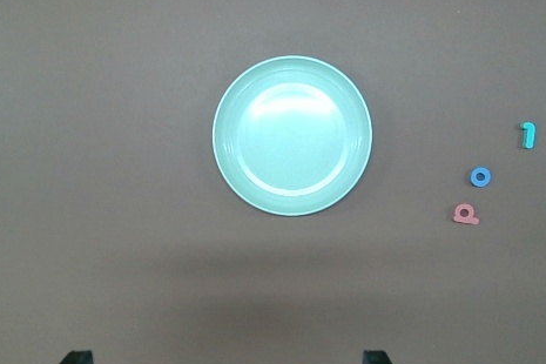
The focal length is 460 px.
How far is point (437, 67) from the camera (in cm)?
57.1
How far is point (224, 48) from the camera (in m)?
0.58
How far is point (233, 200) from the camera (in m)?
0.60
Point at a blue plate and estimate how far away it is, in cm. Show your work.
Location: (292, 125)
Endpoints: (292, 56), (292, 215)
Size in pixels = 215 - 56 = 159 px
Physical size: about 19.6 cm
Distance = focal length * physical size / size in pixels = 460 * 19.6 / 159 = 56.7 cm
